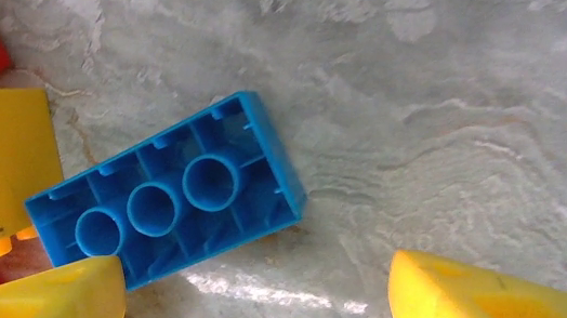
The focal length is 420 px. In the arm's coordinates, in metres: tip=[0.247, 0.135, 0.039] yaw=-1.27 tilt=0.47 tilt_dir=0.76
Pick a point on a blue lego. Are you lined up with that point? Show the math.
Blue lego: at (211, 184)
Where the gripper would land: (276, 238)
Gap right in the picture ~ -0.013 m
Gap up in the picture ~ 0.019 m
Picture right, in the arm's axes = (cos(yaw), sin(yaw)) = (cos(-1.27), sin(-1.27)) = (0.296, -0.955)
Picture up, in the arm's axes = (-sin(yaw), cos(yaw)) = (0.955, 0.296)
Move = gap right * picture right + gap up * picture up = -0.013 * (0.296, -0.955) + 0.019 * (0.955, 0.296) = (0.014, 0.018) m
Goal = tip + move = (0.247, 0.135) + (0.014, 0.018) = (0.261, 0.153) m
Length of the move = sqrt(0.014**2 + 0.018**2) = 0.023 m
Lined up (within 0.02 m)? 0.023 >= 0.02, so no
